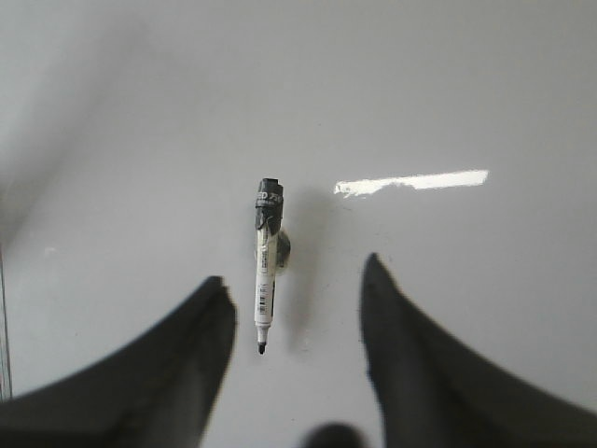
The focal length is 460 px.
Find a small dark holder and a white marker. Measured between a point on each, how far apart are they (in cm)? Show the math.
Small dark holder: at (283, 247), depth ≈ 36.8 cm
White marker: at (266, 279), depth ≈ 35.7 cm
Gap in the image plane ≈ 2.7 cm
Depth gap = 36.8 − 35.7 = 1.1 cm
Distance = √(gap in the image plane² + depth gap²) = √(2.7² + 1.1²) = 2.9 cm
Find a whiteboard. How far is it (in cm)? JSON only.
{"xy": [447, 83], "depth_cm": 38.0}
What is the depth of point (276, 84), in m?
0.38
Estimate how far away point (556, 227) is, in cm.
37.7
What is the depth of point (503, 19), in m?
0.38
